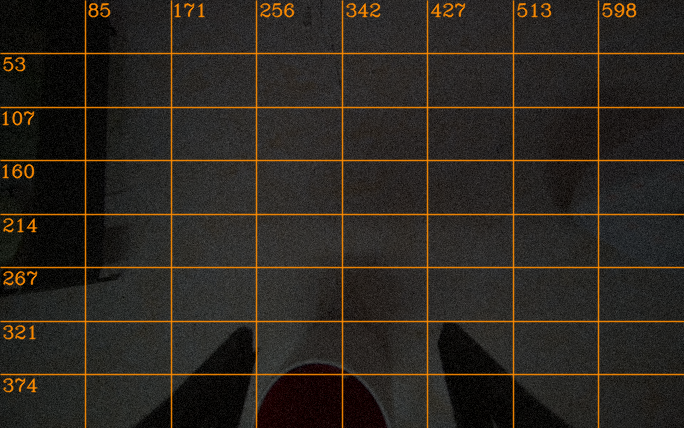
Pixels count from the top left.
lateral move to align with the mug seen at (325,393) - left: 0.7in
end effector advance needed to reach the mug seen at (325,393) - 2.3in
